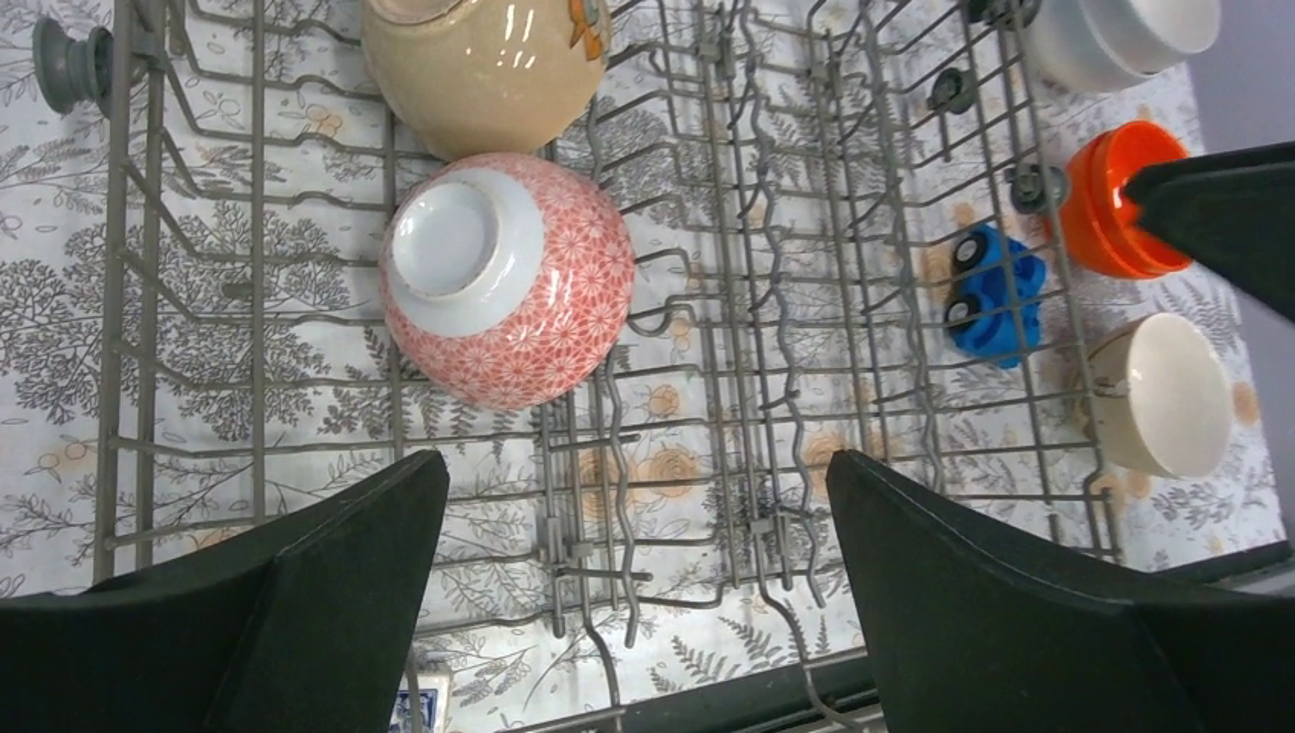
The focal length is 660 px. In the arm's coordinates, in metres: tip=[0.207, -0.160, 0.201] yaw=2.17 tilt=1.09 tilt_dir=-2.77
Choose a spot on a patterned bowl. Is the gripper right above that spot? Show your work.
Patterned bowl: pixel (506, 263)
Spot straight below the gripper: (491, 472)
Offset right in the image ≈ -0.014 m, after correcting for the viewing angle (in raw pixels, the point is right of the landing spot)
Offset up in the image ≈ 0.076 m
Image right, in the arm's axes = (cos(yaw), sin(yaw)) = (cos(2.17), sin(2.17)) = (-0.564, 0.826)
Image up, in the arm's axes = (-sin(yaw), cos(yaw)) = (-0.826, -0.564)
Move = offset right × image right + offset up × image up = -0.014 × (-0.564, 0.826) + 0.076 × (-0.826, -0.564) = (-0.055, -0.054) m
Target = tip + move = (0.207, -0.160) + (-0.055, -0.054) = (0.152, -0.214) m
Length of the move = √((-0.055)² + (-0.054)²) = 0.077 m
Lined up (within 0.02 m)? 0.077 ≥ 0.02, so no
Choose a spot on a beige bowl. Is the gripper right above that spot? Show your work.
Beige bowl: pixel (487, 67)
Spot straight below the gripper: (491, 472)
Offset right in the image ≈ -0.023 m
Offset up in the image ≈ 0.161 m
Image right, in the arm's axes = (cos(yaw), sin(yaw)) = (cos(2.17), sin(2.17)) = (-0.564, 0.826)
Image up, in the arm's axes = (-sin(yaw), cos(yaw)) = (-0.826, -0.564)
Move = offset right × image right + offset up × image up = -0.023 × (-0.564, 0.826) + 0.161 × (-0.826, -0.564) = (-0.120, -0.110) m
Target = tip + move = (0.207, -0.160) + (-0.120, -0.110) = (0.087, -0.270) m
Length of the move = √((-0.120)² + (-0.110)²) = 0.163 m
Lined up (within 0.02 m)? 0.163 ≥ 0.02, so no
